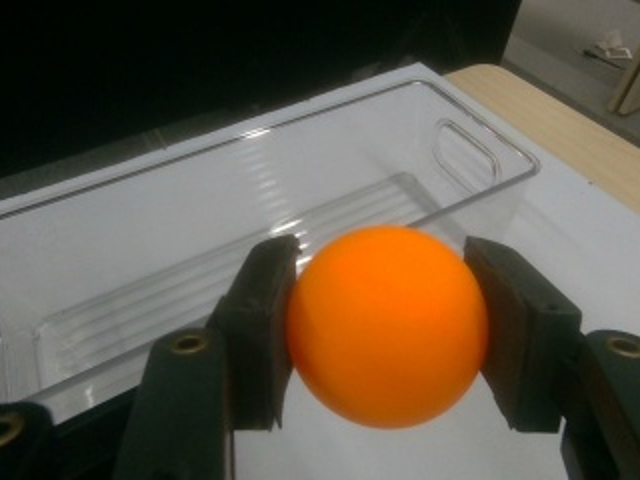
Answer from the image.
depth diff the spot at pixel <41, 289> - the orange ball near <383, 325>	0.157 meters
range to the spot at pixel <229, 223>	0.266 meters
the bin near <217, 189> range from camera	0.242 meters
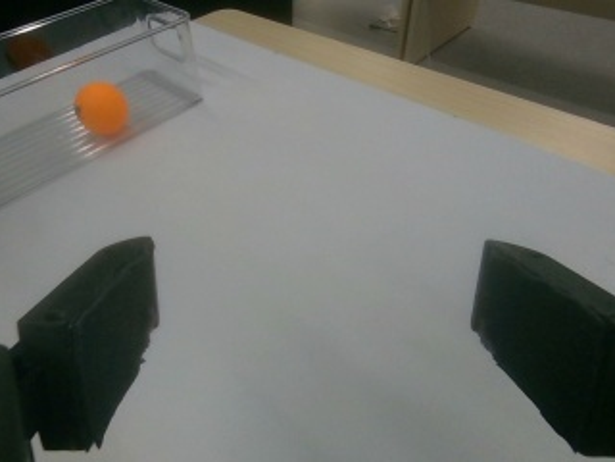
range to the spot at pixel <4, 193>	0.290 meters
the ball near <102, 106> range from camera	0.307 meters
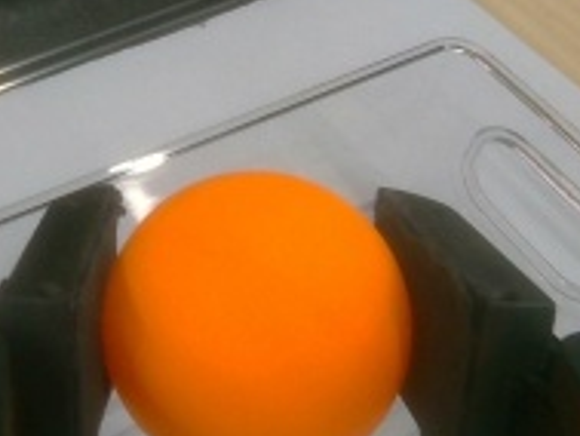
range to the orange ball near <256, 320>	0.076 meters
the spot at pixel <127, 155> range from camera	0.262 meters
